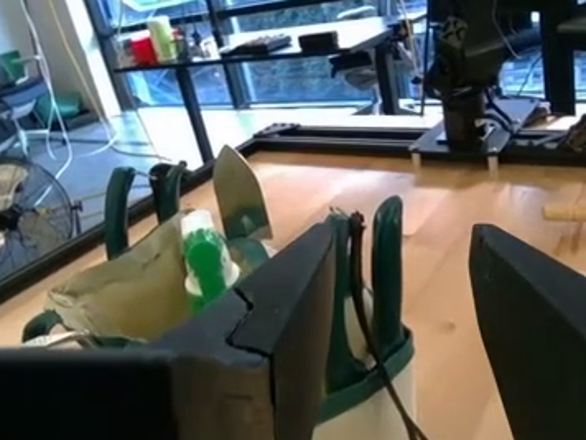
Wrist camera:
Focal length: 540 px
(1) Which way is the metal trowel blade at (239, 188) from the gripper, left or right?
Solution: left
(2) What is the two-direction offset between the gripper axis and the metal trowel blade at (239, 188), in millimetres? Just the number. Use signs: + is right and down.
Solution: -82, 81
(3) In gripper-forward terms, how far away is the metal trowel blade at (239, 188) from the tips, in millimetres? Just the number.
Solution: 213
